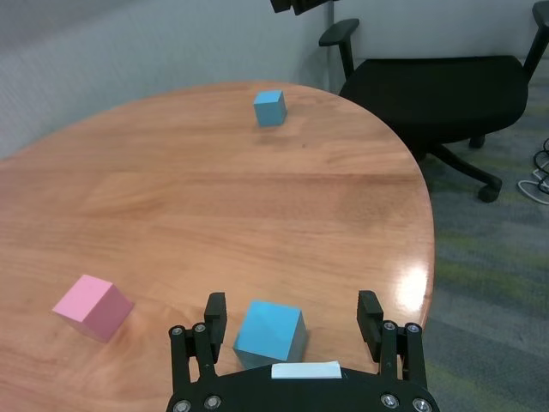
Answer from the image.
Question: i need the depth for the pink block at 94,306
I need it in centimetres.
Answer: 21.6 centimetres.

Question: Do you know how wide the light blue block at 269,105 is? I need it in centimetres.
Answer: 3.6 centimetres.

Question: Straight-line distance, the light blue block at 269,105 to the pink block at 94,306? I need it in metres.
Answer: 0.272 metres.

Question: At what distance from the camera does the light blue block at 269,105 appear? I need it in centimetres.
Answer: 38.4 centimetres.

